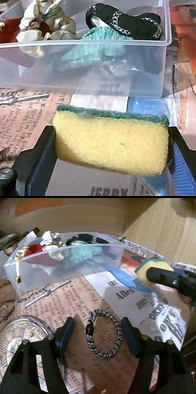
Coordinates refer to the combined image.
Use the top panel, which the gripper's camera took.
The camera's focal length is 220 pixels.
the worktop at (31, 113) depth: 25.1 centimeters.
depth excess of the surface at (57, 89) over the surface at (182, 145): 16.8 centimeters.
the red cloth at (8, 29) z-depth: 26.9 centimeters.
